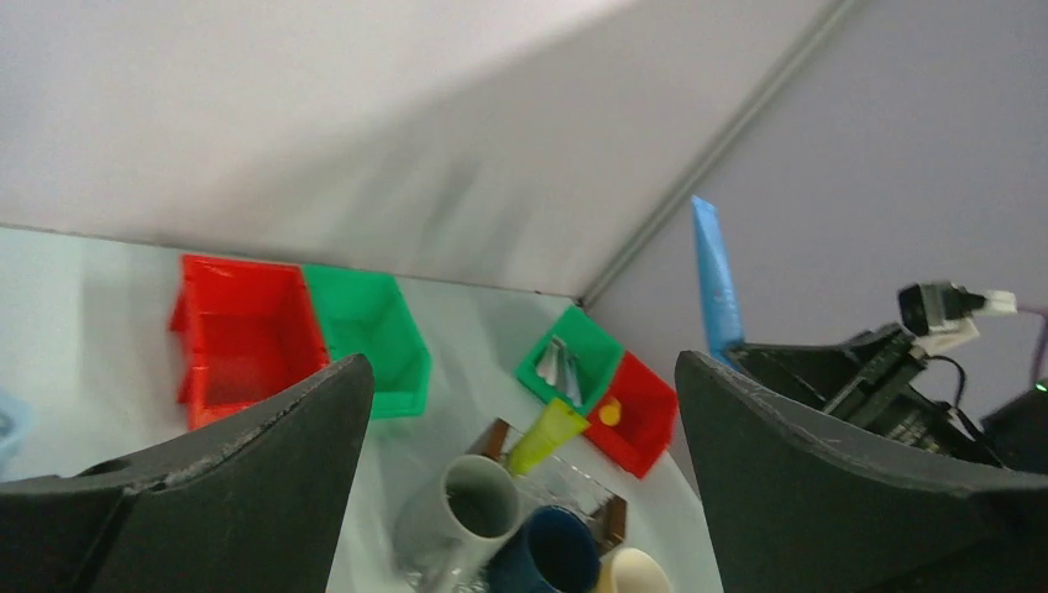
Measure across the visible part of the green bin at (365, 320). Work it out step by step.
True size ≈ 19.5 cm
Edges: (340, 268), (407, 415)
Apparent size = √((407 - 340)² + (415 - 268)²) = 162 px
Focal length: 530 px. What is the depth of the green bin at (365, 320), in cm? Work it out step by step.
Distance from the camera = focal length · true size / apparent size = 530 · 19.5 / 162 = 63.8 cm
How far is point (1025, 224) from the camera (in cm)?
65.5
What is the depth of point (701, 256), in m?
0.439
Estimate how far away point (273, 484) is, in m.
0.093
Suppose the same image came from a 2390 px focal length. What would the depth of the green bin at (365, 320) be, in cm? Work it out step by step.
Distance from the camera = focal length · true size / apparent size = 2390 · 19.5 / 162 = 287.7 cm
